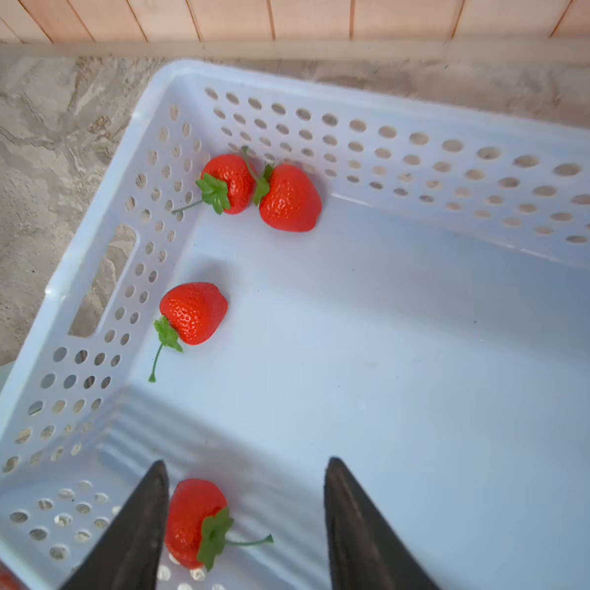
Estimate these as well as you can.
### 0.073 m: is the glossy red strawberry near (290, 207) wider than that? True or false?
False

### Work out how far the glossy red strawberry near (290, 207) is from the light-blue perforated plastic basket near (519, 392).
The straight-line distance between the glossy red strawberry near (290, 207) and the light-blue perforated plastic basket near (519, 392) is 0.164 m.

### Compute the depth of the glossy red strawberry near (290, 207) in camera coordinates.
Seen from the camera, the glossy red strawberry near (290, 207) lies at a depth of 0.214 m.

